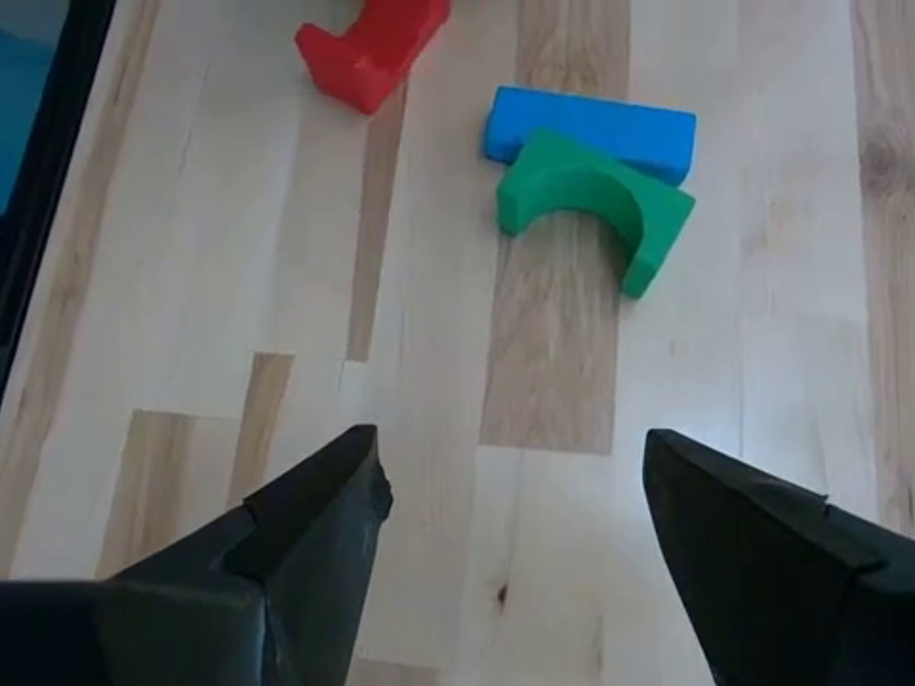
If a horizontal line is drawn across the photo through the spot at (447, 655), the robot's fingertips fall above it.
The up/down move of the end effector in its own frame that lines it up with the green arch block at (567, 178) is 1.4 in up.
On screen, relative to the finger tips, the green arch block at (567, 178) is higher.
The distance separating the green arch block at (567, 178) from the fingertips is 5.2 in.
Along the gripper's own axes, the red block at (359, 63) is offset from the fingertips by 2.0 in left, 2.9 in up and 6.4 in forward.
